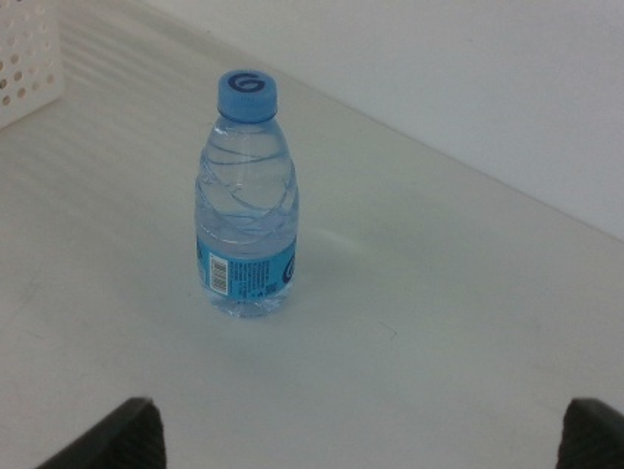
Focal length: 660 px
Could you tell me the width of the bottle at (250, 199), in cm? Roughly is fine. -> 6 centimetres
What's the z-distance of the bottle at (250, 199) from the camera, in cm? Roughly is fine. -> 38 centimetres
